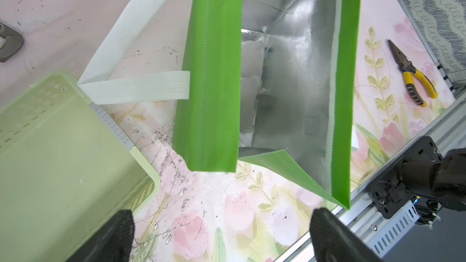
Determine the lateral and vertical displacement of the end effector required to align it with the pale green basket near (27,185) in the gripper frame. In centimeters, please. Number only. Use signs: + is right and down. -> (-30.6, 17.3)
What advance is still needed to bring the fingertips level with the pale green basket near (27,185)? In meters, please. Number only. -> 0.179
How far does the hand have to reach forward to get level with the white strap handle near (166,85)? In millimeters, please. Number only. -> 109
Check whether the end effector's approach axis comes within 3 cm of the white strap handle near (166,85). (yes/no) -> No
